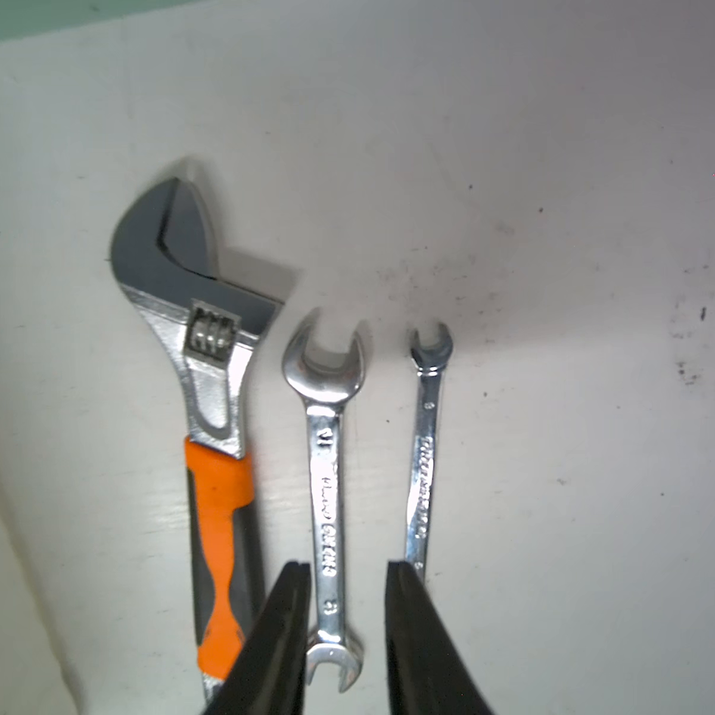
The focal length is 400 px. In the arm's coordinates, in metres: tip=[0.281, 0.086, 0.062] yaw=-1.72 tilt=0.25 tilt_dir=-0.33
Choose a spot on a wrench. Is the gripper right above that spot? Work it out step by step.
Wrench: pixel (325, 463)
Where the gripper would land: (334, 463)
Error right in the image ≈ -0.003 m
Error up in the image ≈ 0.001 m
Image right, in the arm's axes = (cos(yaw), sin(yaw)) = (cos(-1.72), sin(-1.72)) = (-0.149, -0.989)
Image up, in the arm's axes = (-sin(yaw), cos(yaw)) = (0.989, -0.149)
Move = error right × image right + error up × image up = -0.003 × (-0.149, -0.989) + 0.001 × (0.989, -0.149) = (0.001, 0.003) m
New position = tip + move = (0.281, 0.086) + (0.001, 0.003) = (0.282, 0.089) m
Length of the move = √(0.001² + 0.003²) = 0.003 m
Lined up (within 0.02 m)? 0.003 < 0.02, so yes
